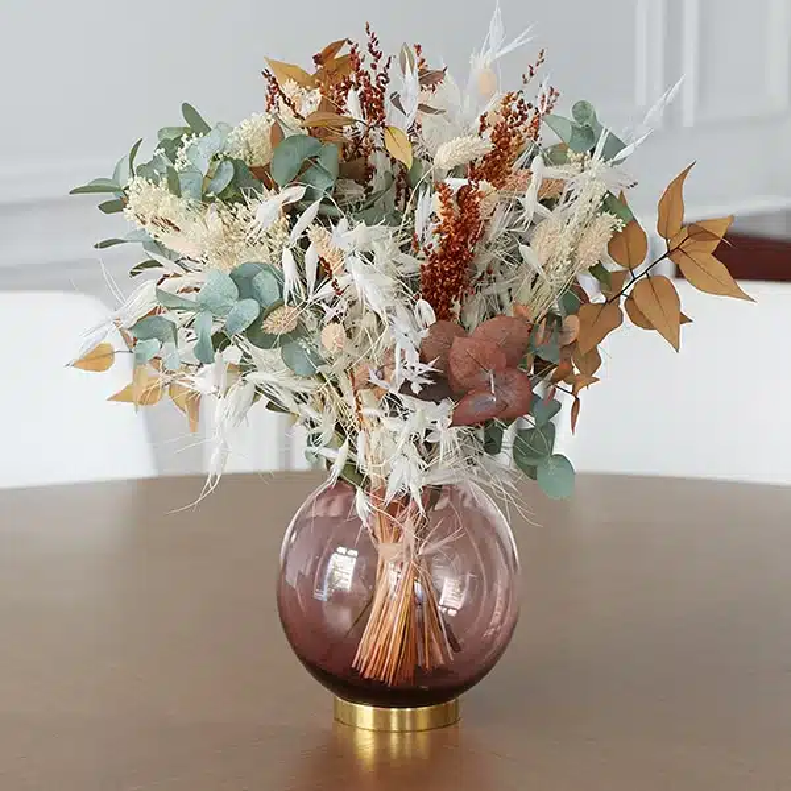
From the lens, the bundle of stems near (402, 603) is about 2.0 m away.
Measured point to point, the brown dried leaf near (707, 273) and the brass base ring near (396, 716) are 0.5 m apart.
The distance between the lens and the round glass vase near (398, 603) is 2.1 m.
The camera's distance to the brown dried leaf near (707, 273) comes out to 2.0 m.
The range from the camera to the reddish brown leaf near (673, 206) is 2.0 m.
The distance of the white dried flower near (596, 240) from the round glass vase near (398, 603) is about 0.4 m.
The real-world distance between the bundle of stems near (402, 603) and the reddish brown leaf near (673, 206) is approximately 0.4 m.
